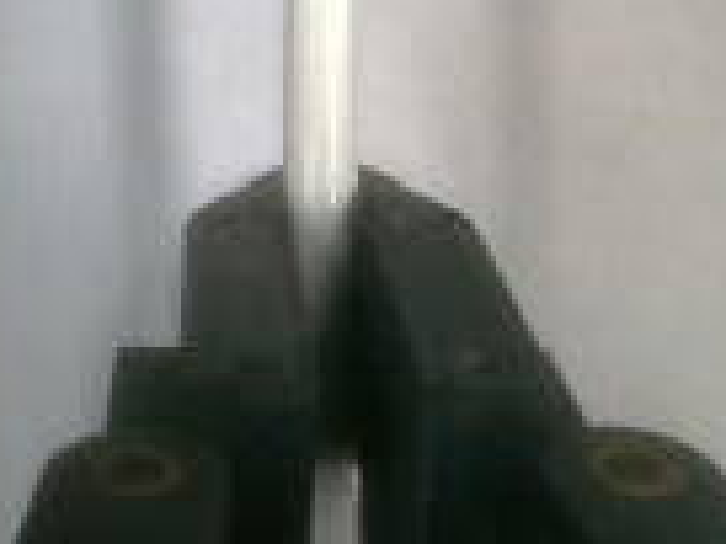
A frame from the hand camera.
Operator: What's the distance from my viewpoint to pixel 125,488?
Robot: 2.7 inches.
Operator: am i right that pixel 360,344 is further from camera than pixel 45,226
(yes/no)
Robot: No.
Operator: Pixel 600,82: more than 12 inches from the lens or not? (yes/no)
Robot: No.
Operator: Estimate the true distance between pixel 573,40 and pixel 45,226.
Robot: 3.1 inches.
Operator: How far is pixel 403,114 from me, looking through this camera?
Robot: 6.4 inches.
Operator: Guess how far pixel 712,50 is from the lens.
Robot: 6.6 inches.
